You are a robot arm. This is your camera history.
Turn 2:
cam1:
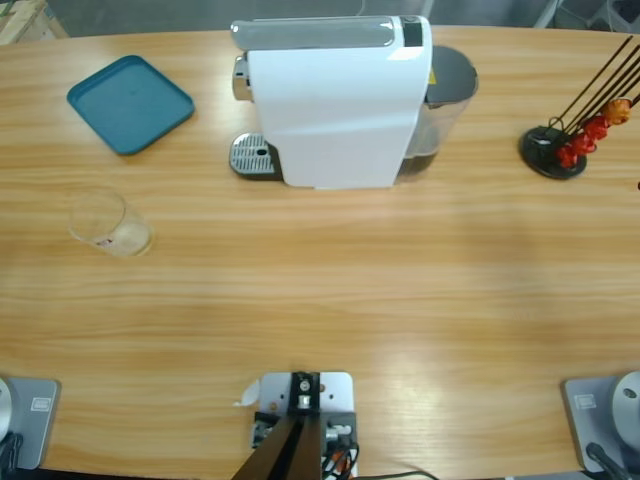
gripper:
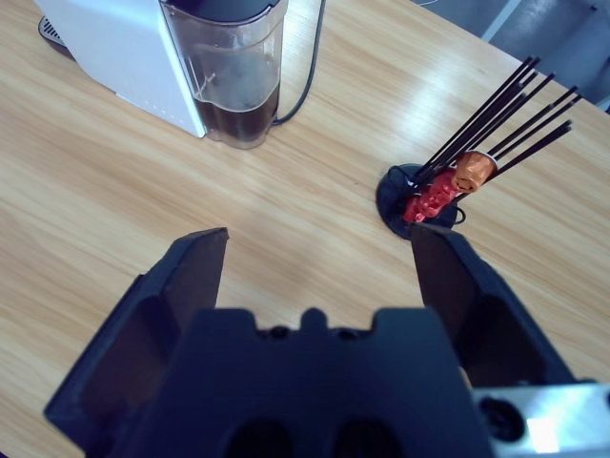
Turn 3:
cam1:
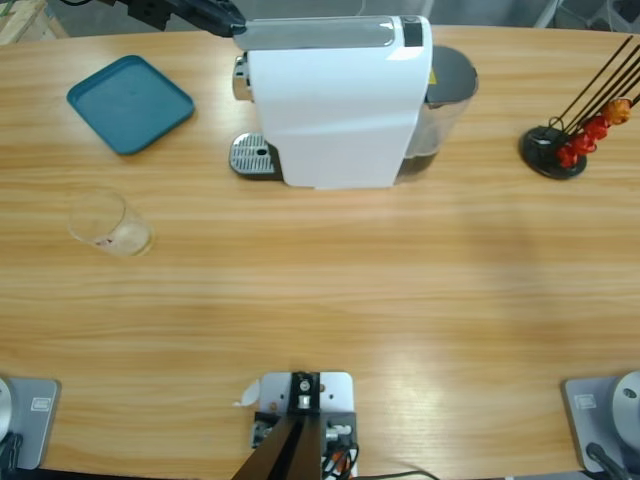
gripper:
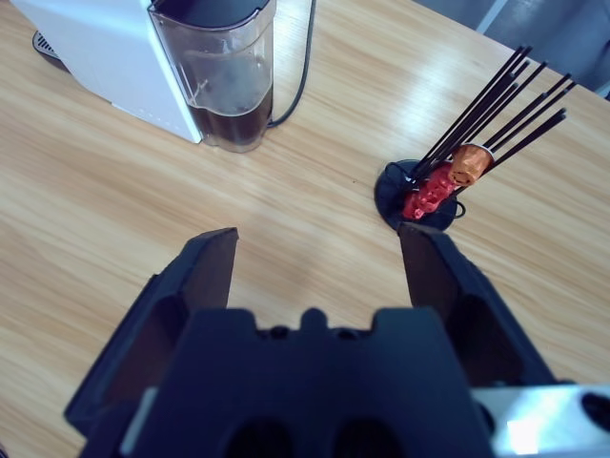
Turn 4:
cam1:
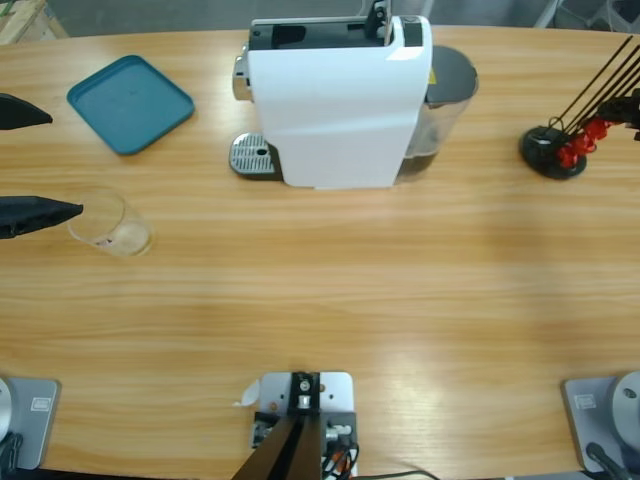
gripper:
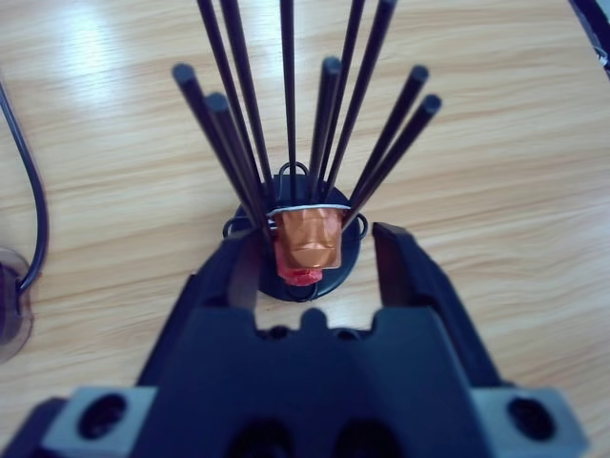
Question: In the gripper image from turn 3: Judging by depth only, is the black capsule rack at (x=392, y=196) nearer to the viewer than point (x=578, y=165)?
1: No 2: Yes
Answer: 2

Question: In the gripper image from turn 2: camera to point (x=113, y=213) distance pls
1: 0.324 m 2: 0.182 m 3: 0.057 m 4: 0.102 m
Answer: 1

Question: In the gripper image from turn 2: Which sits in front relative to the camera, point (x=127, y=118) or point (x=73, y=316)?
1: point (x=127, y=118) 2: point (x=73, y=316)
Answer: 2

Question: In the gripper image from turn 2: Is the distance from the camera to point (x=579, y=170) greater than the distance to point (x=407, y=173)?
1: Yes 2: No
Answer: 1

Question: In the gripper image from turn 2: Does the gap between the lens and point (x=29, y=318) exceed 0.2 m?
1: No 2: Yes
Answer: 2

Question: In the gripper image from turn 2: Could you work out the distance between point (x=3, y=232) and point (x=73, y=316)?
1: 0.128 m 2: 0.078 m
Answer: 1

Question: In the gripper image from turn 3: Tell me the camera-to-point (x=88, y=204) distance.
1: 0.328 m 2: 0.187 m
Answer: 1

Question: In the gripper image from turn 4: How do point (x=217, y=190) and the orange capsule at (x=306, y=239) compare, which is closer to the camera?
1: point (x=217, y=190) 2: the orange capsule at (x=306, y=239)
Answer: 2

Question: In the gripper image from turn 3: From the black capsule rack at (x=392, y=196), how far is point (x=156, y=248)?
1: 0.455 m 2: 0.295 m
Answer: 2

